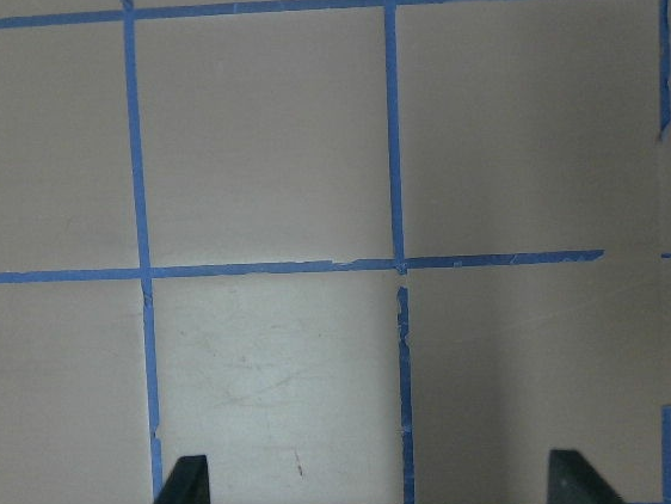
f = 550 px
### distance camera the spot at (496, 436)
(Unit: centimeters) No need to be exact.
I'd estimate 52 centimeters.

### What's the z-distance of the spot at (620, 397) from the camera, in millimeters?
Maybe 511 millimeters.

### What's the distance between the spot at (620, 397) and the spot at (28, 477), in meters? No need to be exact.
About 0.57 meters, straight-line.

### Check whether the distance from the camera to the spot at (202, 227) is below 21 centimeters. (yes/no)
no

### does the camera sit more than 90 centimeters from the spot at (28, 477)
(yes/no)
no

